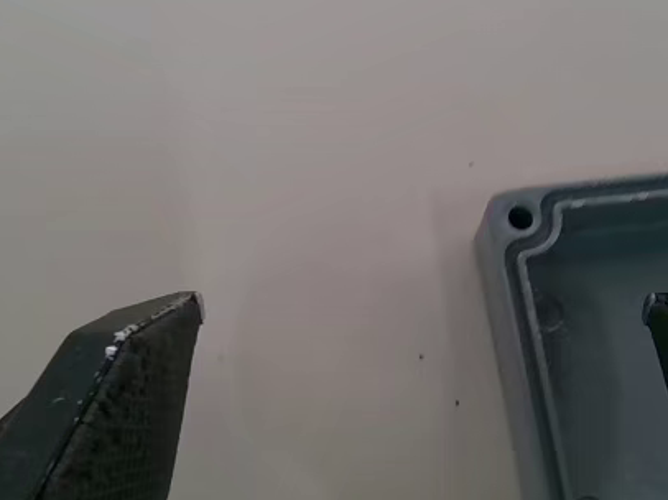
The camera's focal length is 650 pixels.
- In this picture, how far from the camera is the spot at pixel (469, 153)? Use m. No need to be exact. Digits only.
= 0.13
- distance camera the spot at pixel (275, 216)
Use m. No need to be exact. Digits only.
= 0.13
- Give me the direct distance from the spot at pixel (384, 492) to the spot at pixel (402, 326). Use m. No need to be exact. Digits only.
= 0.03
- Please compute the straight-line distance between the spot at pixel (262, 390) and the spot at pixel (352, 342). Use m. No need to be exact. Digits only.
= 0.02
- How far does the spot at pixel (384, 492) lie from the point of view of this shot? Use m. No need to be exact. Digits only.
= 0.11
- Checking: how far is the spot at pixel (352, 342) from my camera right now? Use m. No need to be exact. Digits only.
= 0.12
